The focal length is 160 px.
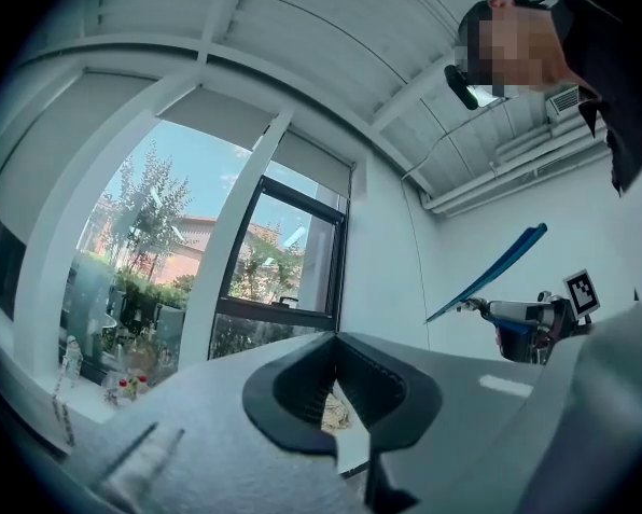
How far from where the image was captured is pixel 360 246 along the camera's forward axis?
3.654ft

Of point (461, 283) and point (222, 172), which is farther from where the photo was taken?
point (461, 283)

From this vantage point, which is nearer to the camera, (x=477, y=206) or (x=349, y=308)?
(x=349, y=308)

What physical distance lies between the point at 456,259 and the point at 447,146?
138.5 cm

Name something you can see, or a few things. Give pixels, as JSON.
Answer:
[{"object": "blade", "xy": [491, 272]}]

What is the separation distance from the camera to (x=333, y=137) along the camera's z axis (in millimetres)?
1296

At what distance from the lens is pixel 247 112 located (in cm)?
96.3

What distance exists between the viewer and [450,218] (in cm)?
187.9

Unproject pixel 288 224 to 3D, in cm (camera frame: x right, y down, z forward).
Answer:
(-24.8, -24.3, 120.2)

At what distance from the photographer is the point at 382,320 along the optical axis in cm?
98.1

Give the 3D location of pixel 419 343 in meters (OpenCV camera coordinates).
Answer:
(0.812, 0.728, 1.132)

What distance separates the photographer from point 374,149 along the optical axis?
1497 millimetres

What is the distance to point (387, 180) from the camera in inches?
58.28

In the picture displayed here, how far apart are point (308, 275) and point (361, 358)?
1.13 metres

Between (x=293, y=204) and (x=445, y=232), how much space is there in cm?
207.8

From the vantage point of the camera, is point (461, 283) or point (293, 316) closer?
point (293, 316)

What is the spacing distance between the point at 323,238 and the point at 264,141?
2.717ft

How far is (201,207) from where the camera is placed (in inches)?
31.93
